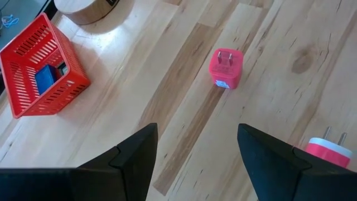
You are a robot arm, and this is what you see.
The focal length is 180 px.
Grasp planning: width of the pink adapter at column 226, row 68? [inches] 1.4
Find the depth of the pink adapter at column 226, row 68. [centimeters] 19.9
